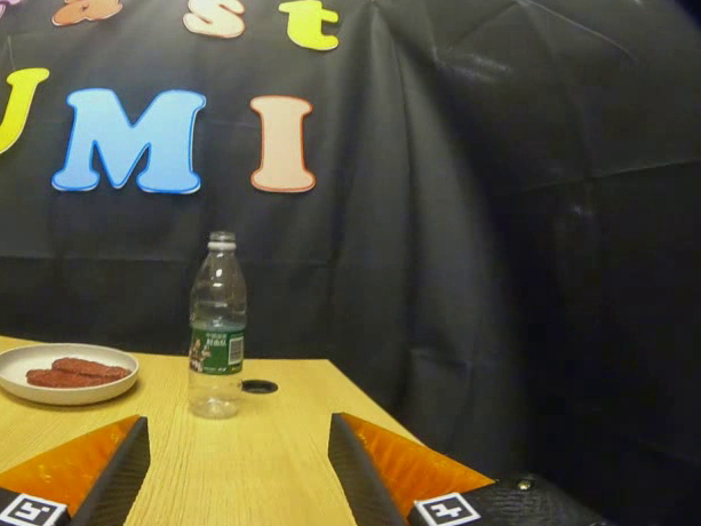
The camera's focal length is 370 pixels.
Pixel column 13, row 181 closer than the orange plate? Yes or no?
not in this picture
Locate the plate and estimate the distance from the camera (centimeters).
column 64, row 374, 34.4 cm
